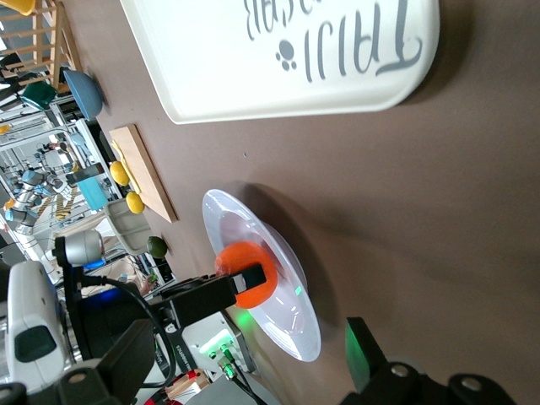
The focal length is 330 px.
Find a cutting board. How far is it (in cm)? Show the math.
Position in the image: (128, 138)
Opposite edges: (121, 127), (165, 219)
Apparent size = √((165 - 121)² + (219 - 127)²) = 102 px
Actual size ≈ 24.0 cm
Depth = focal length × actual size / apparent size = 330 × 24.0 / 102 = 77.6 cm
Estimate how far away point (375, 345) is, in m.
0.121
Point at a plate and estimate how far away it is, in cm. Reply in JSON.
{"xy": [285, 316], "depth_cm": 39.2}
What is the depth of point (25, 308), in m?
0.246
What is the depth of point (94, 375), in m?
0.104
